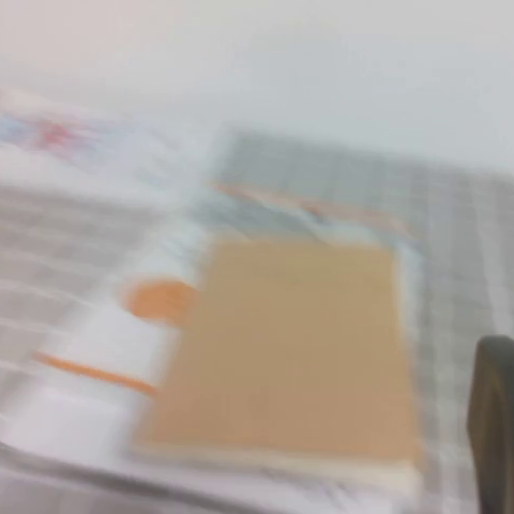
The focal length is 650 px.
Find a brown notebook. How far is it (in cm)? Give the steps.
Pixel: (287, 377)
Edge pixels: (179, 340), (409, 371)
Size in the image = sqrt((409 - 179)^2 + (371 - 340)^2) = 232 px
True size ≈ 13.3 cm
Depth = focal length * true size / size in the image = 650 * 13.3 / 232 = 37.3 cm
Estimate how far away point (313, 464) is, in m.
0.312
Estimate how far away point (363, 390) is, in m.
0.350
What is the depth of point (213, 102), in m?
0.765
